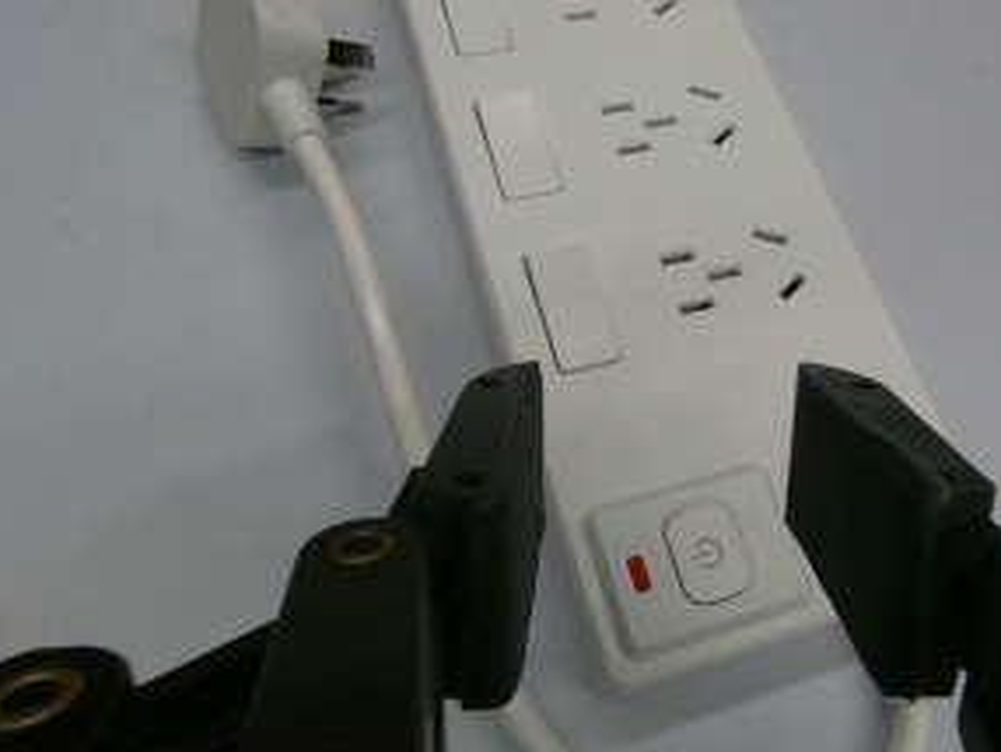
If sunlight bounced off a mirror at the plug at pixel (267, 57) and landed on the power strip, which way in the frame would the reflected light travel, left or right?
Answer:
right
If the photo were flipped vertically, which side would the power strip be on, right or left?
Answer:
right
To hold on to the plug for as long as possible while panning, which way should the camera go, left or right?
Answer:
left
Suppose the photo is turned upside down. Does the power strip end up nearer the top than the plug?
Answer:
yes
